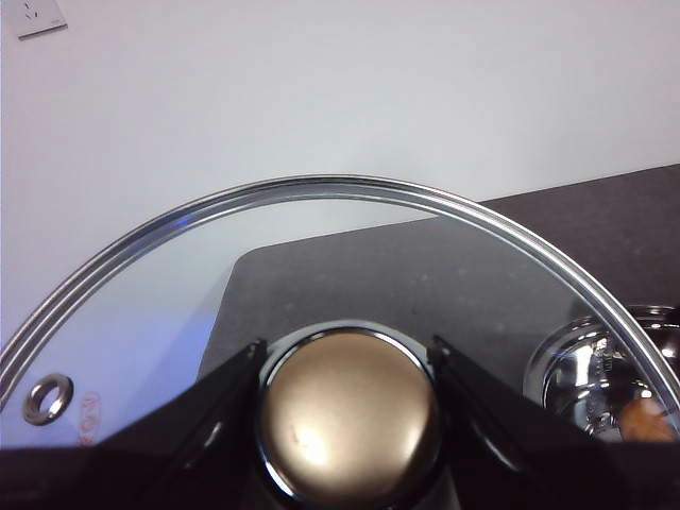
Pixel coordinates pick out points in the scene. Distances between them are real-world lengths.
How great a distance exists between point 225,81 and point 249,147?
0.386 ft

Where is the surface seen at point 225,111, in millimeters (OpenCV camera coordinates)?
(-211, -250, 836)

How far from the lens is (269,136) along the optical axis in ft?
2.835

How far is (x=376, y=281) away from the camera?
0.818 metres

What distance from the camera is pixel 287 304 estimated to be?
0.825 metres

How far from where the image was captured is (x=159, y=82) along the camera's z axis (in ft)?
2.641

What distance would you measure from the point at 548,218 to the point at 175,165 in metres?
0.672

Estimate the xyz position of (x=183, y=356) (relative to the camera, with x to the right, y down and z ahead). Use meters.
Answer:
(-0.294, 0.180, 0.863)

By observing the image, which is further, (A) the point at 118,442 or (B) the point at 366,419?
(B) the point at 366,419

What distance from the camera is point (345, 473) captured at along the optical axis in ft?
0.316

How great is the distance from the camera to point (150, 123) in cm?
84.0

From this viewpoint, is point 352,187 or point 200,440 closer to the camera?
point 200,440

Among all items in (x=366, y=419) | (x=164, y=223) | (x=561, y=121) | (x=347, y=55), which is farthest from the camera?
(x=561, y=121)

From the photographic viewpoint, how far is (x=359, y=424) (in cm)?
10.1

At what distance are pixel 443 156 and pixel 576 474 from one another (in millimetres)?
883

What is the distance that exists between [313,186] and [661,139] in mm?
925

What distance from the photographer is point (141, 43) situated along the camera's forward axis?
772mm

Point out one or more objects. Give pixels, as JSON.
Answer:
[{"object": "glass lid", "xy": [319, 191]}]
